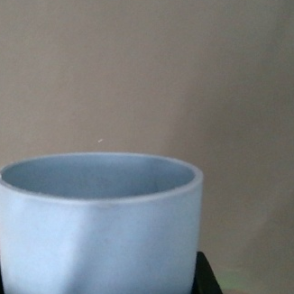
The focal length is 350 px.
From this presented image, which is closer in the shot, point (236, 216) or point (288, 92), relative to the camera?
point (288, 92)

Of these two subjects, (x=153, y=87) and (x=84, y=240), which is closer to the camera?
(x=84, y=240)

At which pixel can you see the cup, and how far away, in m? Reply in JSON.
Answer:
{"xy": [98, 253], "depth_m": 0.100}

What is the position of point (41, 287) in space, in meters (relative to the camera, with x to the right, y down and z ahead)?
(-0.033, 0.043, 0.105)

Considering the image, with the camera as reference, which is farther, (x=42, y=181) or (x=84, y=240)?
(x=42, y=181)

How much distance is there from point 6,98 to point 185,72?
28.7cm

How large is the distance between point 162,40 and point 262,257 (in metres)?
0.51

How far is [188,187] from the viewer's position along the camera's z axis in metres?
0.11

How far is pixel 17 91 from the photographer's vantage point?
0.54 meters

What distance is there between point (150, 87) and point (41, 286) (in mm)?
452

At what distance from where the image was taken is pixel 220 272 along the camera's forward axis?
794 mm

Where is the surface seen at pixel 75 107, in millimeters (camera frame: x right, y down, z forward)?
(-117, -64, 559)

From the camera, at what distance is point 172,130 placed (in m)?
0.58

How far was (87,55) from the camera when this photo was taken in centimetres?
50.7

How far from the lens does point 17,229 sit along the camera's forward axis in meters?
0.10

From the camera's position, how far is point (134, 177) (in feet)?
0.56

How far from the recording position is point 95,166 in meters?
0.17

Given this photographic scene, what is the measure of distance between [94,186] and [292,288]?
31.08 inches
